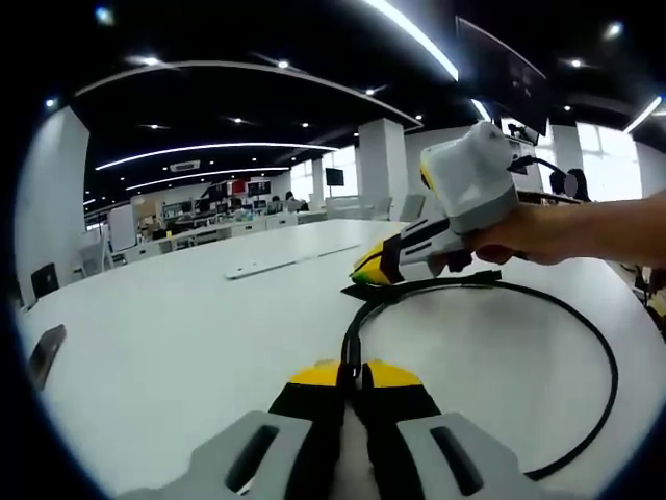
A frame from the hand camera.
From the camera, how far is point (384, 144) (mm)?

Roughly 4034 mm from the viewpoint.

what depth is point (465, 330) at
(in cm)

Point (465, 330) sits about 15.5 cm away.

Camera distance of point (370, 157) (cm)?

The camera is 434.7 cm from point (370, 157).

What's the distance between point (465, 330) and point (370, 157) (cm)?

Best guess: 473.4 cm.

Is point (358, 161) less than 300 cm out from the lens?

No

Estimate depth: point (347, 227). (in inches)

32.3 in.

